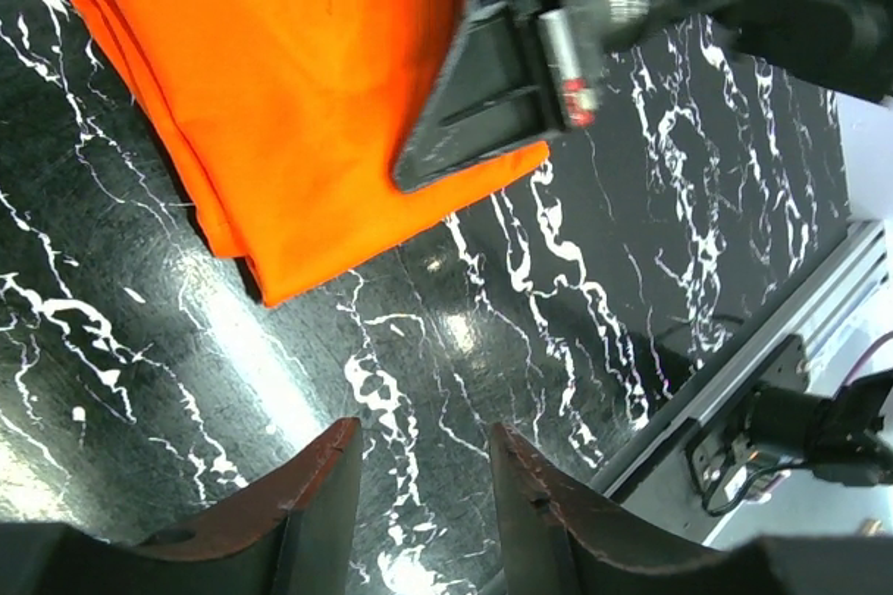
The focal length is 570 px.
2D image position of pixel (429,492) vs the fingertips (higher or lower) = Lower.
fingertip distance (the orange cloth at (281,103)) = 18.8 cm.
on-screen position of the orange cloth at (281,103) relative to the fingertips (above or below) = Above.
